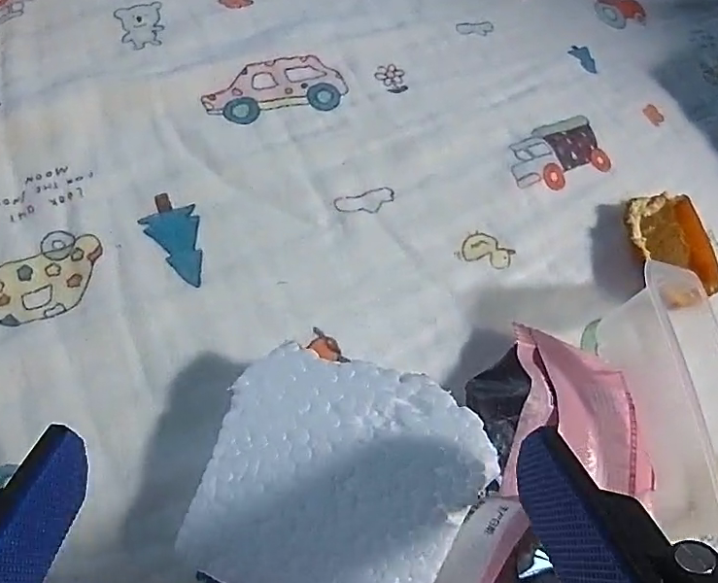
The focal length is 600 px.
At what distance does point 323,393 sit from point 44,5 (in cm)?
19.7

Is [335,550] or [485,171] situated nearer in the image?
[335,550]

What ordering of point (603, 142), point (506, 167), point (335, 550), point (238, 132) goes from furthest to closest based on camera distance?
point (603, 142) > point (506, 167) > point (238, 132) > point (335, 550)

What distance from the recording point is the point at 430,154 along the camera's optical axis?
213 millimetres

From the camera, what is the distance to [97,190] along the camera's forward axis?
0.573 feet

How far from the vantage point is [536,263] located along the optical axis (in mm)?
203

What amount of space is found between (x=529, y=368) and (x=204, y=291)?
0.096 m

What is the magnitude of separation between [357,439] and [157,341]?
6.5 centimetres

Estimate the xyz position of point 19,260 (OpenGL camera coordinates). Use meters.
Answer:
(-0.101, 0.009, -0.159)

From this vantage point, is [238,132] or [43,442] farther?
[238,132]

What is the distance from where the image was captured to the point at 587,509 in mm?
90

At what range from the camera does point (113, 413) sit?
0.149 meters

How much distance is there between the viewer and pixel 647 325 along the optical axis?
180 mm

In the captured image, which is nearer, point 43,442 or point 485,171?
point 43,442

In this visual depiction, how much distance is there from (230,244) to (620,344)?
133 mm

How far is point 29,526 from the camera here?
8.5cm

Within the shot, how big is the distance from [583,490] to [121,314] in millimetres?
128

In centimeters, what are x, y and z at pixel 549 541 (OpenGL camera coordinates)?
(3.6, -4.6, -10.0)

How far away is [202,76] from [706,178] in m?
0.232

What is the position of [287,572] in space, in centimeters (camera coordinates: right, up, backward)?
(-1.5, -6.2, -12.0)

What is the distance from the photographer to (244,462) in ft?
0.433

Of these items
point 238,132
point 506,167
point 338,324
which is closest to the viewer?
point 338,324

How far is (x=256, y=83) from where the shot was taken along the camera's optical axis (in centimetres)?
20.9
